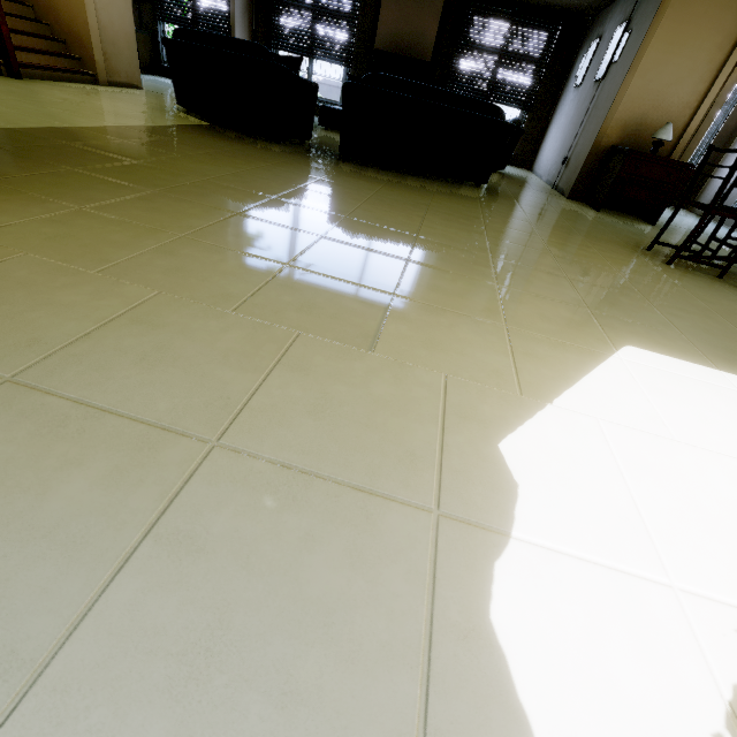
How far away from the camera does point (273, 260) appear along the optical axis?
1.65 meters

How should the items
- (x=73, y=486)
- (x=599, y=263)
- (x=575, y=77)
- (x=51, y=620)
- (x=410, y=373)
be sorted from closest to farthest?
(x=51, y=620) < (x=73, y=486) < (x=410, y=373) < (x=599, y=263) < (x=575, y=77)

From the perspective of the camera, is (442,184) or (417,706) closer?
(417,706)

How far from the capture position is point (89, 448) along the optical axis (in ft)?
2.41

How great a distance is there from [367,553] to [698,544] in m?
0.78

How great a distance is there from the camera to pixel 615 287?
7.88ft

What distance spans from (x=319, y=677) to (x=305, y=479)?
0.33 metres

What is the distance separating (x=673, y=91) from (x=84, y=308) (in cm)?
724

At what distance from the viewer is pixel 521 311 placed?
1.75 metres

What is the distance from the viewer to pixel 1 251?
1259mm

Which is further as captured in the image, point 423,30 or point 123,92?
point 423,30

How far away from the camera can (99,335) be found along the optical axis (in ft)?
3.32

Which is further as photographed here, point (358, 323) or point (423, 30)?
point (423, 30)

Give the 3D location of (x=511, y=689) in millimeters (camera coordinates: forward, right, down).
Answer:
(557, 217, 484)

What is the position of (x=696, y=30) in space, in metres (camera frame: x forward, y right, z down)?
(4.64, 4.12, -4.25)

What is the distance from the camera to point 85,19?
5.08 m

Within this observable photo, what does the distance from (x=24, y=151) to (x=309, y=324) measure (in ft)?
7.78

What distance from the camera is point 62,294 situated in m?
1.13

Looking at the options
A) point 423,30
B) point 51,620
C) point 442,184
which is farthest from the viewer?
point 423,30

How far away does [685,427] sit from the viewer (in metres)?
1.23

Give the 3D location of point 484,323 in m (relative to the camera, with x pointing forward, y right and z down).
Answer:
(1.57, 0.49, -0.19)

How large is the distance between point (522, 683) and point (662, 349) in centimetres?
173

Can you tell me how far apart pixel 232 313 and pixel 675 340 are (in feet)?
6.88
